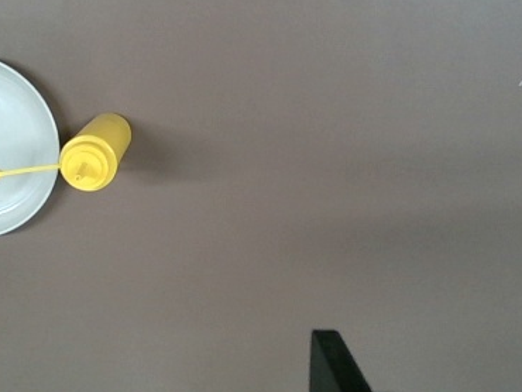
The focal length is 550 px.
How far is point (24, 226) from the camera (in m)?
0.607
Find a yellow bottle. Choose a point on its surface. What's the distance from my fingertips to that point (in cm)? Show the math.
Where the fingertips would meet: pixel (154, 342), depth ≈ 16.4 cm
Yellow bottle: pixel (92, 155), depth ≈ 43.9 cm
Ahead = object depth - fingertip depth = 43.9 - 16.4 = 27.5 cm
Right of the fingertips ≈ -6.8 cm
Down from the fingertips ≈ -5.0 cm
Straight-line distance = √(ahead² + right² + down²) = √(27.5² + (-6.8)² + (-5.0)²) = 28.8 cm
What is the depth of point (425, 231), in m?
0.607
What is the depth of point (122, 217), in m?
0.604
